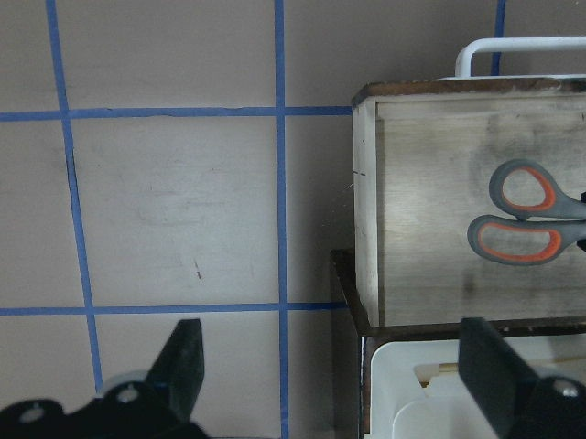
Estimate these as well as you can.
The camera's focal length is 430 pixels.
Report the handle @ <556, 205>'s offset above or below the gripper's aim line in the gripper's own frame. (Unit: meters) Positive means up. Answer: 0.005
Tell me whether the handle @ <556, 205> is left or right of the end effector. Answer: right
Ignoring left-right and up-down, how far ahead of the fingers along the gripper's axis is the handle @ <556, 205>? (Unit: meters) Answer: 0.226
